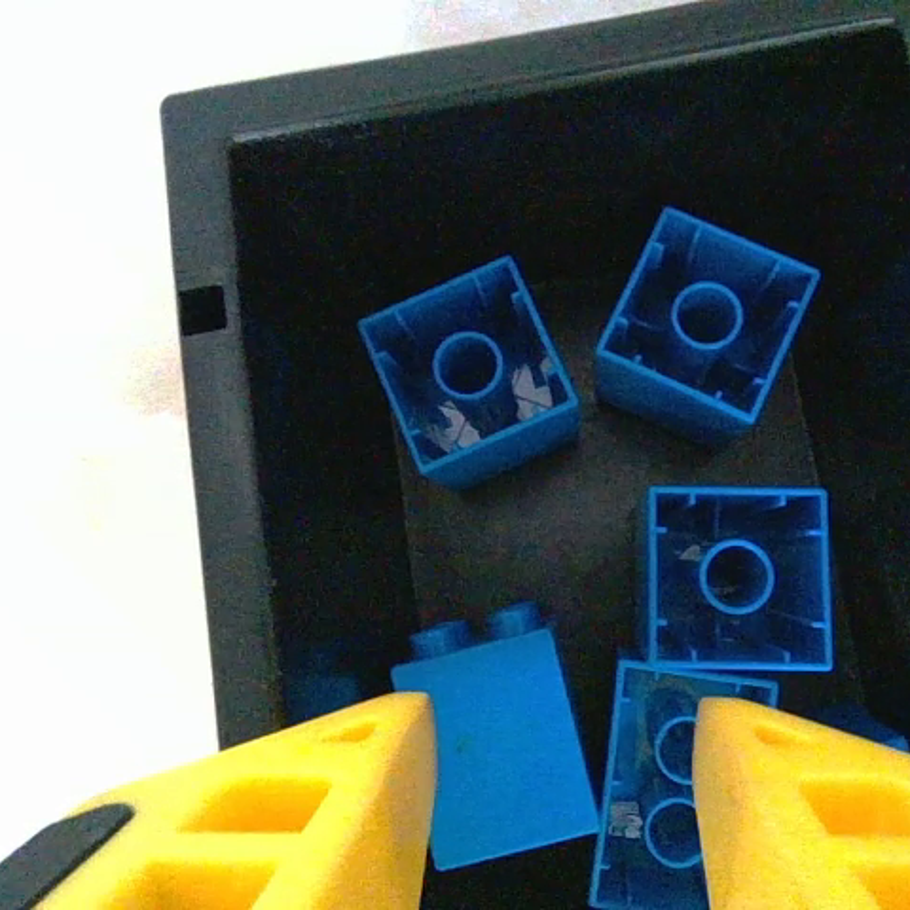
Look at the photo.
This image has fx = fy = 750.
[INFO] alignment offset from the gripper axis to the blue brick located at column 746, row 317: 3.6 cm to the right, 3.2 cm up
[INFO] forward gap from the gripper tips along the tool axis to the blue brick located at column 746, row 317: 7.7 cm
